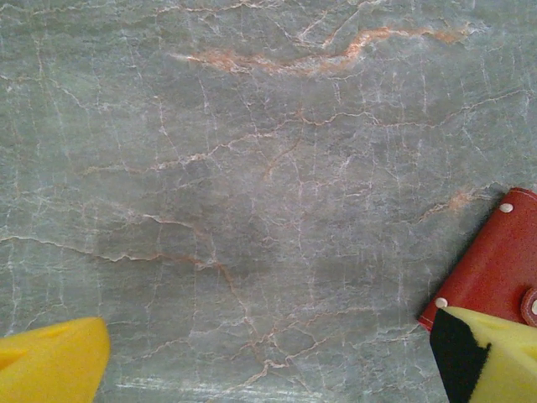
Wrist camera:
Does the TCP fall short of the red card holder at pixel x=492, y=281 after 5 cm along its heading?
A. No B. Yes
B. Yes
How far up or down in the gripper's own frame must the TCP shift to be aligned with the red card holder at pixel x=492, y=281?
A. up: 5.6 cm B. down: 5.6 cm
B. down: 5.6 cm
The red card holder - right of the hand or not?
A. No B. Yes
B. Yes
